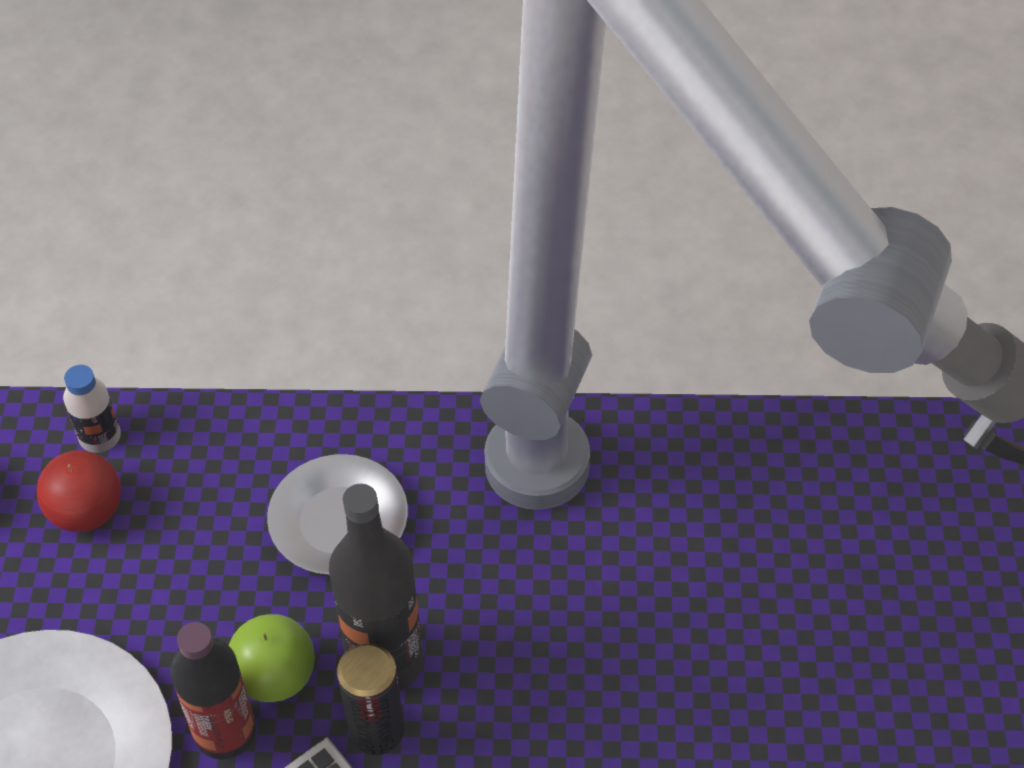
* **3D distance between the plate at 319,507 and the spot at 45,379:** 1.28 metres
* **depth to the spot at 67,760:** 1.76 metres
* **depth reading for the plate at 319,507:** 1.92 metres
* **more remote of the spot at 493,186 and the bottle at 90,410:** The spot at 493,186
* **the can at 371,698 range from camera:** 1.66 metres
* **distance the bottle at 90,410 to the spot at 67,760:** 0.36 metres
